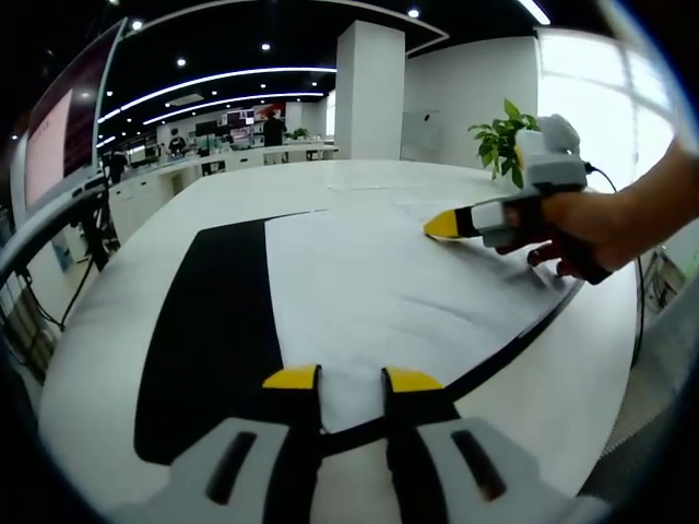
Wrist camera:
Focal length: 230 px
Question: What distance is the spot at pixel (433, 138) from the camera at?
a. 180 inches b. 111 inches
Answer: b

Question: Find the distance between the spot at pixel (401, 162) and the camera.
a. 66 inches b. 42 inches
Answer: b

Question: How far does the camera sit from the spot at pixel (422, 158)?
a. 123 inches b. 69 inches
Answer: a

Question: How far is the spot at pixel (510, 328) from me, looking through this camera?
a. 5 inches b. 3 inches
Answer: a

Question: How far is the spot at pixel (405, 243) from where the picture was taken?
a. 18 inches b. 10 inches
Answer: b

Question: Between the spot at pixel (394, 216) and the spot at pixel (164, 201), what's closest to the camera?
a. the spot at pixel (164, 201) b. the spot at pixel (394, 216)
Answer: b

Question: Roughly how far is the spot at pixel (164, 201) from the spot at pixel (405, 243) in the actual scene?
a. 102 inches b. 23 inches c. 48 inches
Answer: a

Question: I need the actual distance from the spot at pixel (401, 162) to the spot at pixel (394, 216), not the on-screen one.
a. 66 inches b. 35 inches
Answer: b

